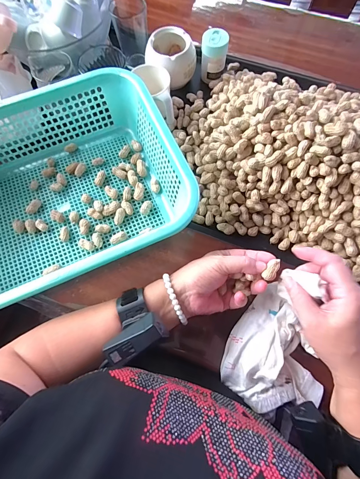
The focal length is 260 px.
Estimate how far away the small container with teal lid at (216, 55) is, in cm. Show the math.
Opposite edges: (214, 27), (208, 83)
Real size ≈ 11.1 cm
Apparent size = √((214 - 208)² + (83 - 27)²) = 56 px
Distance from the camera = focal length · real size / apparent size = 260 · 11.1 / 56 = 51.5 cm
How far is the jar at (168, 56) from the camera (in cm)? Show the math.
Opposite edges: (171, 26), (171, 90)
Real size ≈ 12.7 cm
Apparent size = 90 - 26 = 64 px
Distance from the camera = focal length · real size / apparent size = 260 · 12.7 / 64 = 51.6 cm
